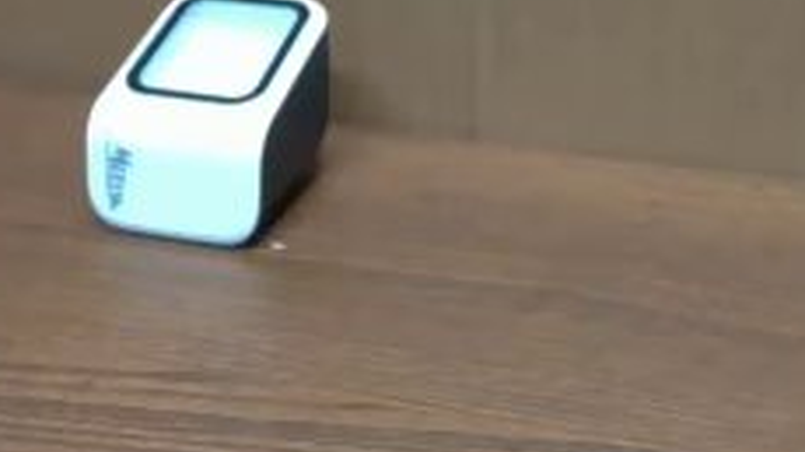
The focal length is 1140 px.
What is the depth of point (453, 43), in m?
0.64
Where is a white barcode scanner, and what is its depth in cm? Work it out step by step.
Position in the image: (211, 110)
Endpoints: (97, 104), (324, 125)
Size in pixels = √((324 - 97)² + (125 - 104)²) = 228 px
Physical size ≈ 11.0 cm
Distance = focal length × physical size / size in pixels = 1140 × 11.0 / 228 = 55.0 cm
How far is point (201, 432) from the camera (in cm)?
40.8
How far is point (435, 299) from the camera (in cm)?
49.7
